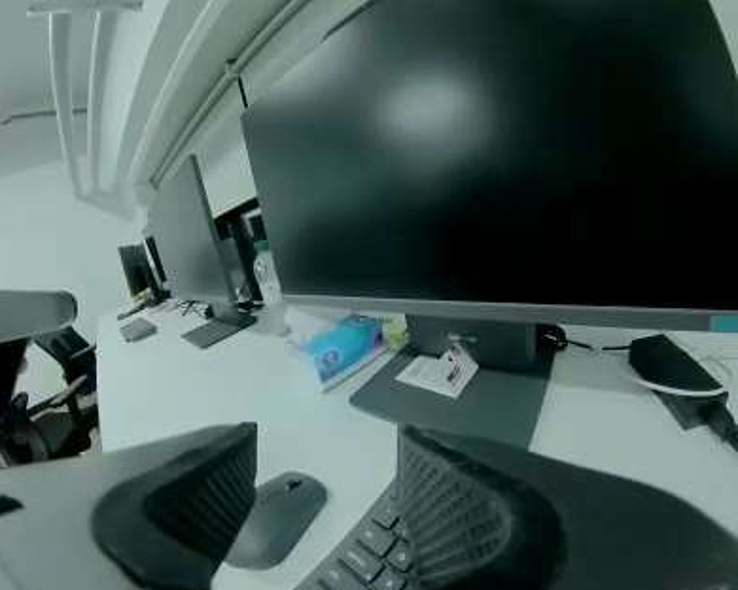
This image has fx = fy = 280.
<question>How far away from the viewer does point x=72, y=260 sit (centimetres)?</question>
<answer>Somewhere near 195.9 cm.</answer>
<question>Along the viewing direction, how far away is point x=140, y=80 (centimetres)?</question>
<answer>It's about 98.7 cm away.</answer>
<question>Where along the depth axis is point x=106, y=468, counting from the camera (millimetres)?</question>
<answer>About 43 mm.</answer>
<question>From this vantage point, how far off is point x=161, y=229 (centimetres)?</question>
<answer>Point x=161, y=229 sits about 73.4 cm away.</answer>
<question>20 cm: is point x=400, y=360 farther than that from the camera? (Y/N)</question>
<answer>Y</answer>
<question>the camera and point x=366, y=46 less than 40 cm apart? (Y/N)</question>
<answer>Y</answer>
